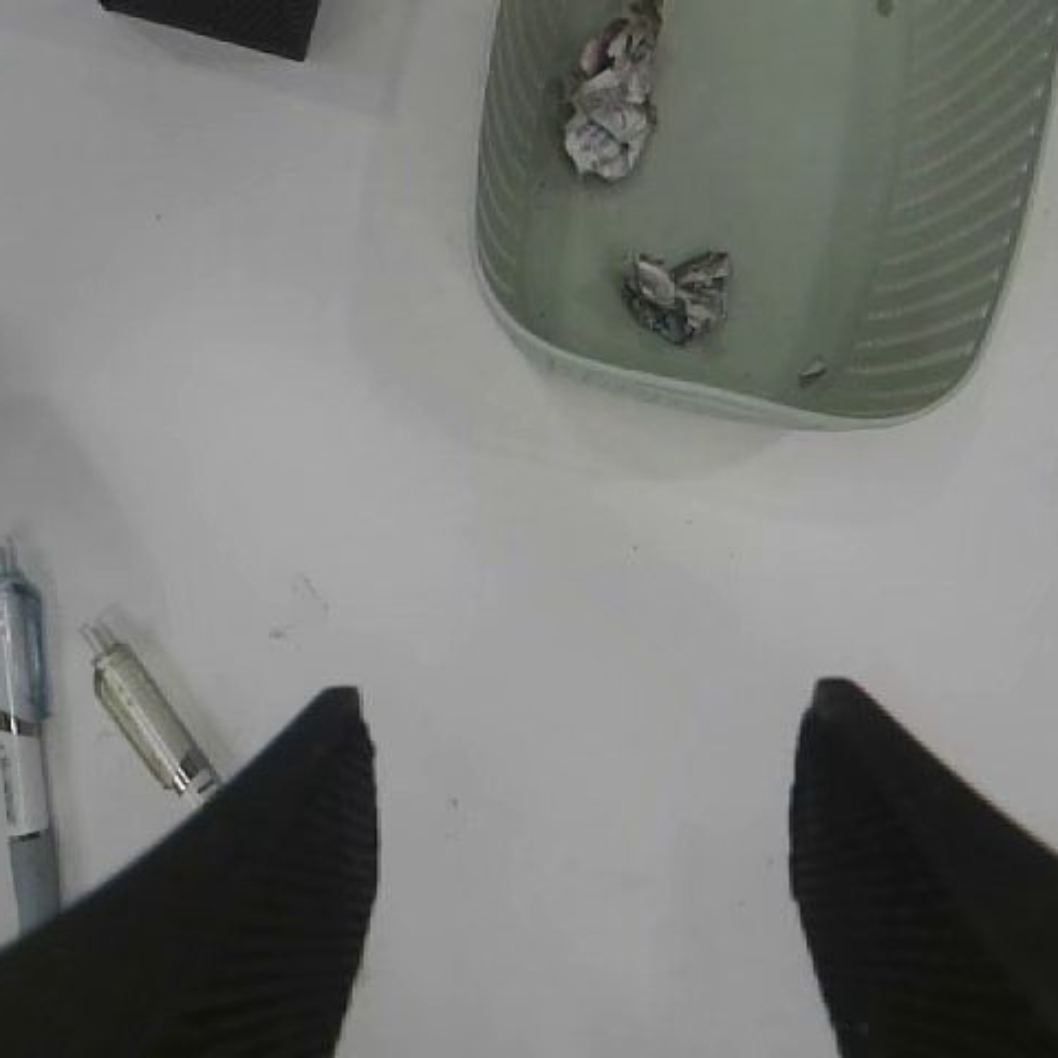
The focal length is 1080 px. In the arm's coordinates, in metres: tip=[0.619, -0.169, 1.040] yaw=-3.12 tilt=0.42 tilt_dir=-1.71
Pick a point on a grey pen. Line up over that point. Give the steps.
Grey pen: pixel (9, 596)
Where the gripper would land: (515, 548)
Offset right in the image: about -0.163 m
Offset up in the image: about -0.012 m
Image right, in the arm's axes = (cos(yaw), sin(yaw)) = (cos(-3.12), sin(-3.12)) = (-1.000, -0.022)
Image up, in the arm's axes = (-sin(yaw), cos(yaw)) = (0.022, -1.000)
Move = offset right * image right + offset up * image up = -0.163 * (-1.000, -0.022) + (-0.012) * (0.022, -1.000) = (0.163, 0.016) m
New position = tip + move = (0.619, -0.169) + (0.163, 0.016) = (0.782, -0.153) m
Length of the move = sqrt(0.163^2 + 0.016^2) = 0.164 m
Lined up before moving (within 0.02 m)? 0.164 >= 0.02, so no
